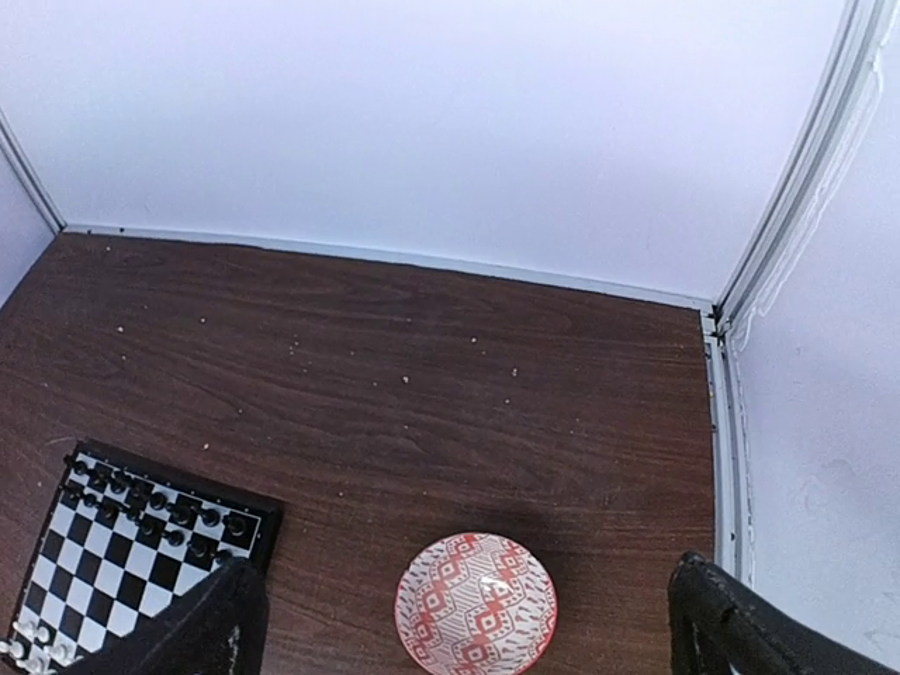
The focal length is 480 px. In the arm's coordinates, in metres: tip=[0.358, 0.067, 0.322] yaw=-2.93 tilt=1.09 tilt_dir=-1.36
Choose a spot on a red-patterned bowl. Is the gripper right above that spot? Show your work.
Red-patterned bowl: at (476, 598)
Going straight down, the gripper lands at: (467, 641)
Gap right in the picture ≈ 0.008 m
Gap up in the picture ≈ 0.036 m
Picture right, in the arm's axes = (cos(yaw), sin(yaw)) = (cos(-2.93), sin(-2.93)) = (-0.978, -0.210)
Picture up, in the arm's axes = (-sin(yaw), cos(yaw)) = (0.210, -0.978)
Move = gap right × picture right + gap up × picture up = 0.008 × (-0.978, -0.210) + 0.036 × (0.210, -0.978) = (0.000, -0.037) m
New position = tip + move = (0.358, 0.067) + (0.000, -0.037) = (0.358, 0.030) m
Length of the move = √(0.000² + (-0.037)²) = 0.037 m
Lined up (within 0.02 m)? 0.037 ≥ 0.02, so no
